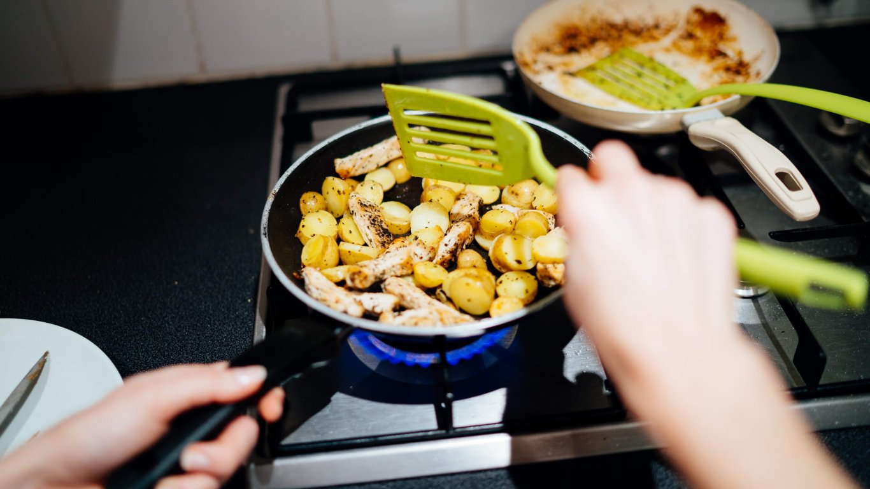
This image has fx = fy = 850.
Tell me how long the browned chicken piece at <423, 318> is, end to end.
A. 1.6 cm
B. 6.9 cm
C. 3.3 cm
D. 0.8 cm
B. 6.9 cm
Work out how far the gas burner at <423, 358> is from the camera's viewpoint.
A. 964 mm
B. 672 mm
B. 672 mm
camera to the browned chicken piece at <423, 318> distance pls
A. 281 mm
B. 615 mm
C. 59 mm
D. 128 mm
B. 615 mm
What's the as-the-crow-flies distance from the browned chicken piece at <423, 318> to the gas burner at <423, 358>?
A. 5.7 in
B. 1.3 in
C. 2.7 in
C. 2.7 in
